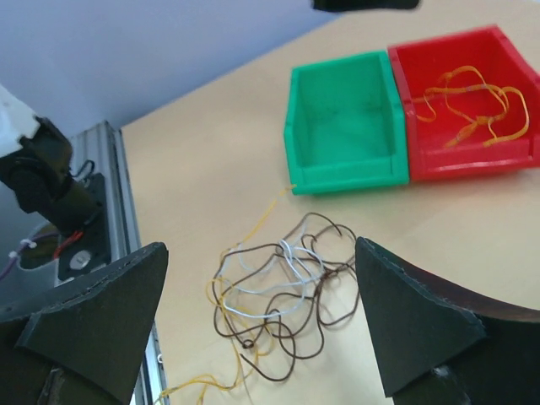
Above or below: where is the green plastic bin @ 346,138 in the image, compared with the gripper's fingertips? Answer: above
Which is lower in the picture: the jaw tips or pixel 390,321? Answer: pixel 390,321
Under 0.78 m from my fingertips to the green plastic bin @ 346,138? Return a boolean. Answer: true
